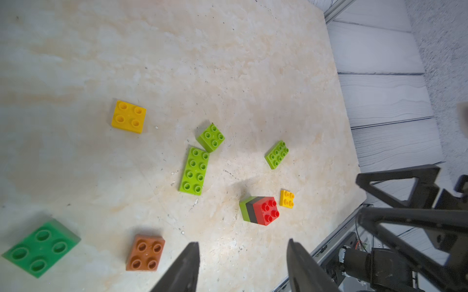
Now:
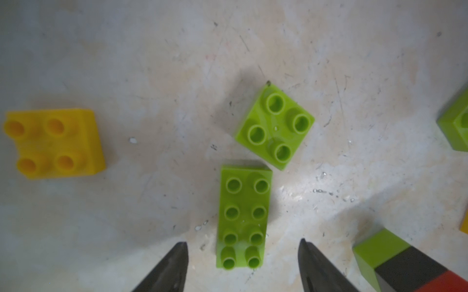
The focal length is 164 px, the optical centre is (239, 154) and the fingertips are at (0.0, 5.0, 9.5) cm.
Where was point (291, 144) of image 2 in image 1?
[217, 141]
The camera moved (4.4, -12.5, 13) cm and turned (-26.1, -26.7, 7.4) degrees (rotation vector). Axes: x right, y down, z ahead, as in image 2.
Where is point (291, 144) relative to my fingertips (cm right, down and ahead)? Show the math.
In image 1: (217, 141)
Lens distortion: small
Corrected for the turn = (217, 141) rotated by (26.1, 26.7, -7.4) degrees = (292, 51)
Shift in y = 51 - 144 = -93 px
Pixels from centre = 51 - 154 = -103 px
Depth = (focal length * move down - pixels from centre * move ahead) / shift = (164 * (-12.5) - (-103) * 13) / (-93) = (-2050 - (-1339)) / (-93) = -711 / (-93) = 7.6 cm
Right of the camera = (x - centre x) * depth / focal length = (291 - 239) * 7.6 / 164 = 2.4 cm
Down from the camera = (y - centre y) * depth / focal length = (144 - 154) * 7.6 / 164 = -0.5 cm
Offset = (right, down, depth) - fingertips = (2.4, -0.5, 7.6) - (0.0, 5.0, 9.5) = (2.4, -5.5, -1.9) cm
Would closing now pinch that exact spot? no
